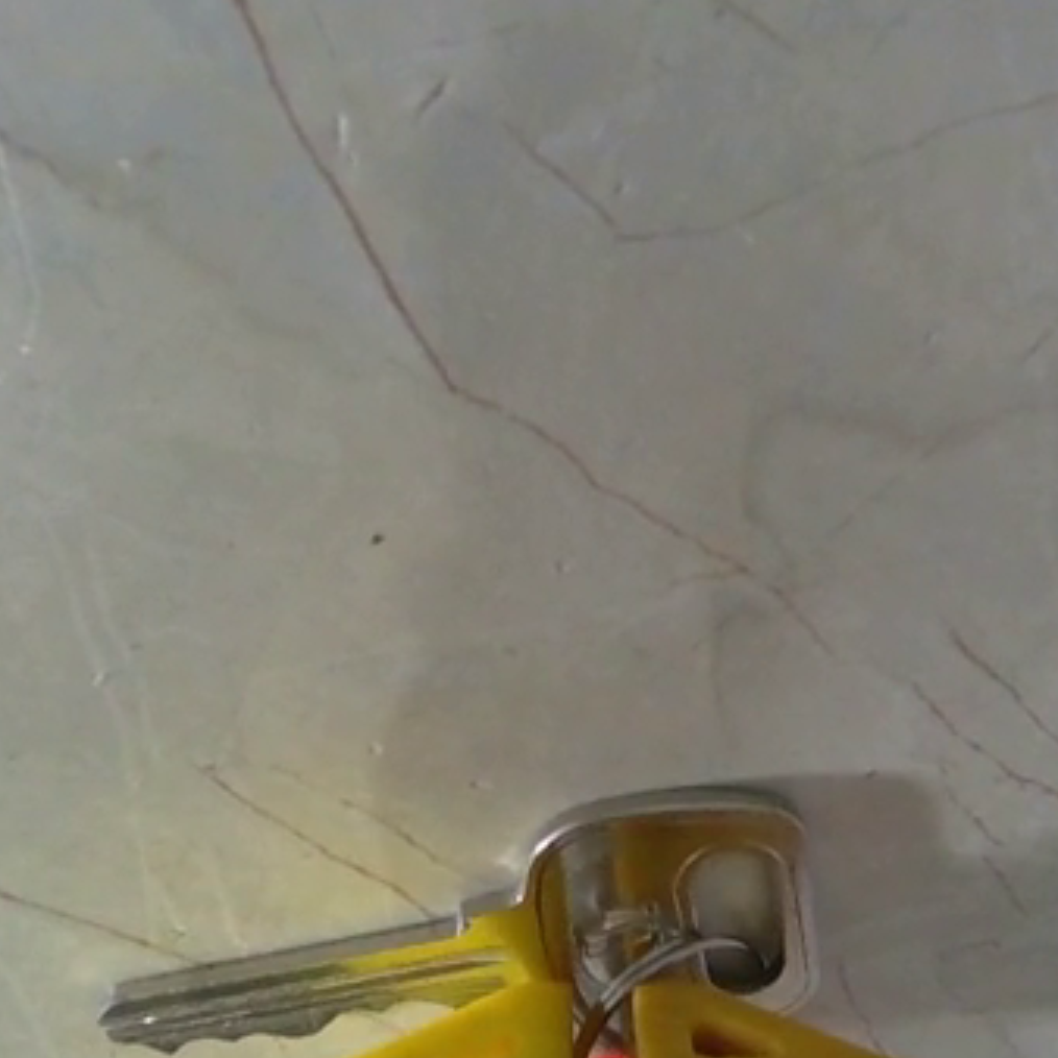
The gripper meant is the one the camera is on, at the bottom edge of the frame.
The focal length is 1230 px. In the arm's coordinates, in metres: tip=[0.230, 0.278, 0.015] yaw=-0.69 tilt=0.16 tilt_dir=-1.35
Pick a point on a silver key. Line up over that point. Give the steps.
Silver key: pixel (349, 984)
Where the gripper would land: (595, 1008)
Error right in the picture: about -0.018 m
Error up in the picture: about 0.006 m
Picture right, in the arm's axes = (cos(yaw), sin(yaw)) = (cos(-0.69), sin(-0.69)) = (0.771, -0.637)
Picture up, in the arm's axes = (-sin(yaw), cos(yaw)) = (0.637, 0.771)
Move = error right * picture right + error up * picture up = -0.018 * (0.771, -0.637) + 0.006 * (0.637, 0.771) = (-0.010, 0.016) m
Target = tip + move = (0.230, 0.278) + (-0.010, 0.016) = (0.220, 0.294) m
Distance to move = sqrt((-0.010)^2 + 0.016^2) = 0.019 m
Lined up before moving (within 0.02 m)? 0.019 < 0.02, so yes
